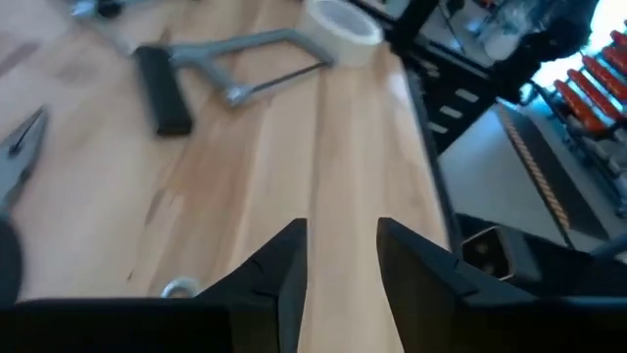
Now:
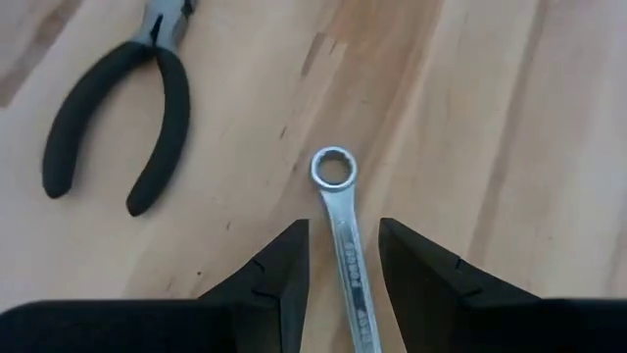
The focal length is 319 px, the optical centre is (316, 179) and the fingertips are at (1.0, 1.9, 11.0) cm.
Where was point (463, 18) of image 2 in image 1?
[268, 172]
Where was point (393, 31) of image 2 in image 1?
[219, 185]
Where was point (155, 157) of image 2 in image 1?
out of view
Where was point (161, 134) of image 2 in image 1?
out of view
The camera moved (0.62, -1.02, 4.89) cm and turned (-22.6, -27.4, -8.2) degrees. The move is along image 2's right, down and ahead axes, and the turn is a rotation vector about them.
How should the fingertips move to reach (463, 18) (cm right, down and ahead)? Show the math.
Match in image 1: (268, 172)
Lens distortion: small, but the parallax is too slight for a reliable depth
Depth: about 17.5 cm
Right of the camera: about 8.2 cm
Down from the camera: about -9.0 cm
Offset = (right, down, depth) - fingertips = (8.2, -9.0, 17.5) - (1.0, 1.9, 11.0) = (7.2, -10.9, 6.5) cm
Between the fingers? no
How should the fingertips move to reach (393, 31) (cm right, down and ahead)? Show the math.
Match in image 1: (219, 185)
Lens distortion: small
Without the rotation = (219, 185) rotated by (22.6, 27.4, 8.2) degrees = (385, 49)
Parallax in y = 49 - 31 = 18 px
Pixels from centre = 49 - 179 = -130 px
Depth = (focal length * move down - pixels from centre * move ahead) / parallax = (319 * (-1.02) - (-130) * 4.89) / 18 = (-325.38 - (-635.7)) / 18 = 310.32 / 18 = 17.2 cm
Right of the camera = (x - centre x) * depth / focal length = (393 - 316) * 17.2 / 319 = 4.2 cm
Down from the camera = (y - centre y) * depth / focal length = (31 - 179) * 17.2 / 319 = -8.0 cm
Offset = (right, down, depth) - fingertips = (4.2, -8.0, 17.2) - (1.0, 1.9, 11.0) = (3.2, -9.9, 6.2) cm
Between the fingers? no
